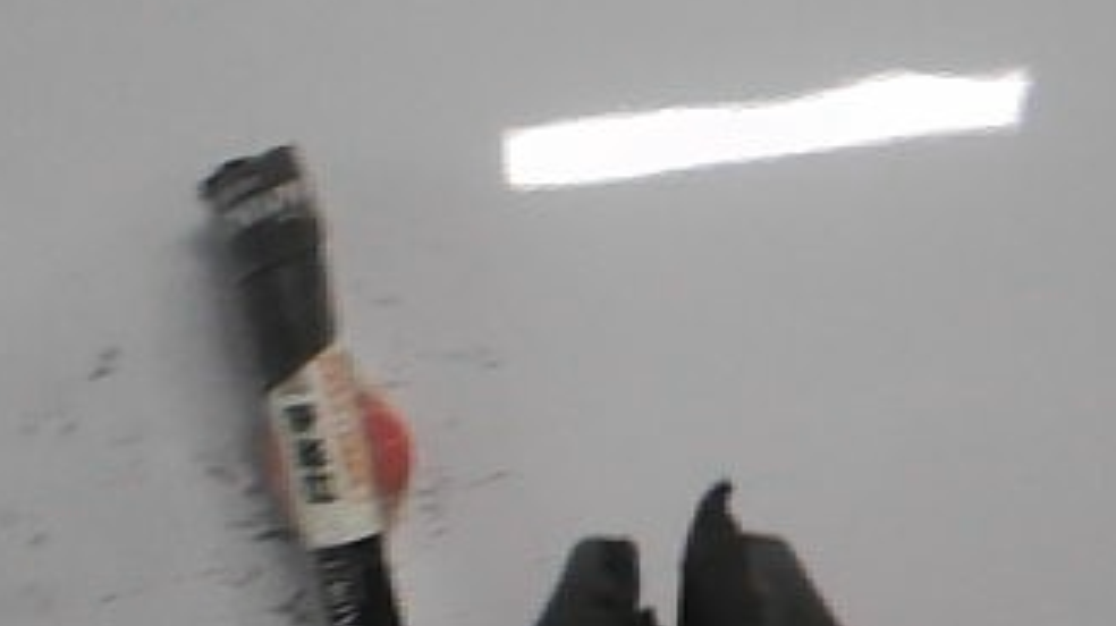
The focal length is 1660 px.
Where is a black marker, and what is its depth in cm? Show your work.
Pixel: (260, 199)
Opposite edges: (283, 482), (368, 458)
Size in pixels = sqrt((368 - 283)^2 + (482 - 458)^2) = 88 px
True size ≈ 1.8 cm
Depth = focal length * true size / size in pixels = 1660 * 1.8 / 88 = 34.0 cm
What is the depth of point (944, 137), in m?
0.376
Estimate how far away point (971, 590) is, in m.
0.381
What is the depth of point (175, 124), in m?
0.349
